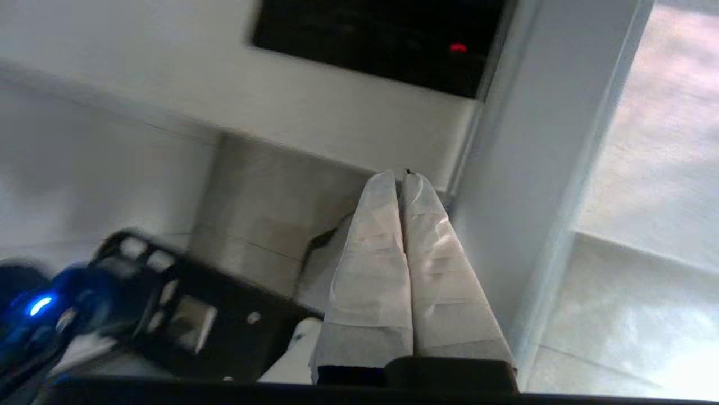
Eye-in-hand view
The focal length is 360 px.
1. Check if the surface at [694, 364] is closer to camera than the surface at [674, 246]. (yes/no)
no
2. quick q: the surface at [215, 248] farther from cam than the surface at [581, 288]? (yes/no)
yes
3. Where in the image can you see a black cooktop?
[382, 34]
